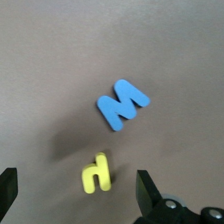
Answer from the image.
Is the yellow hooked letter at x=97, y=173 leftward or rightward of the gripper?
Right.
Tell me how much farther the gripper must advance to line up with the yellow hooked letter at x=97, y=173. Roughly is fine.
Approx. 0.01 m.
